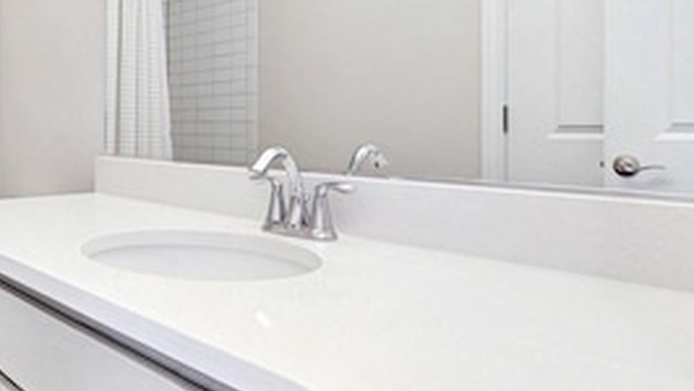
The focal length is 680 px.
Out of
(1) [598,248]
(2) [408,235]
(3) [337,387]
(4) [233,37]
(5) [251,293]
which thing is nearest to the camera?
(3) [337,387]

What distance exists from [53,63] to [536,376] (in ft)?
5.58

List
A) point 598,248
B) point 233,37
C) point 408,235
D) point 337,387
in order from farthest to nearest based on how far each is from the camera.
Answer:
point 233,37 > point 408,235 > point 598,248 > point 337,387

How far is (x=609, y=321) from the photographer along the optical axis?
75cm

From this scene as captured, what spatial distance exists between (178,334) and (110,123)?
3.98 feet

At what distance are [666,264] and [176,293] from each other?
546mm

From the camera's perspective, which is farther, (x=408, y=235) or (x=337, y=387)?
(x=408, y=235)

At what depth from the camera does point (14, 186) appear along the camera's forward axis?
6.75 ft

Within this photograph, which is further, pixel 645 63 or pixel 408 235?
pixel 408 235

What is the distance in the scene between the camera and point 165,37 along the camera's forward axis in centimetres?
156

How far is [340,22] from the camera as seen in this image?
1.22 metres

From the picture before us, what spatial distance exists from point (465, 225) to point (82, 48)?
3.94 feet

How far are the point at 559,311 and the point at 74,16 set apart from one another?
150cm

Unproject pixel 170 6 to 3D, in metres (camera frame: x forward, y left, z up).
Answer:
(1.54, 0.42, 0.45)

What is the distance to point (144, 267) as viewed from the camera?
1.19 meters

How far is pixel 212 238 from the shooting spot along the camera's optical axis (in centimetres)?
120

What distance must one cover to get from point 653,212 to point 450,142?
0.29 m

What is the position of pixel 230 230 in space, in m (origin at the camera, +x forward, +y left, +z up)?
(1.22, 0.21, -0.06)

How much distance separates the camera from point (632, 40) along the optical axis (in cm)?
94

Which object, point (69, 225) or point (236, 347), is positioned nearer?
point (236, 347)

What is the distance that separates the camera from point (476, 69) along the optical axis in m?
1.07

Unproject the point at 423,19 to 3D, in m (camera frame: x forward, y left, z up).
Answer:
(1.12, -0.11, 0.28)

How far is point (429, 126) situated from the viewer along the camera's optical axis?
44.3 inches
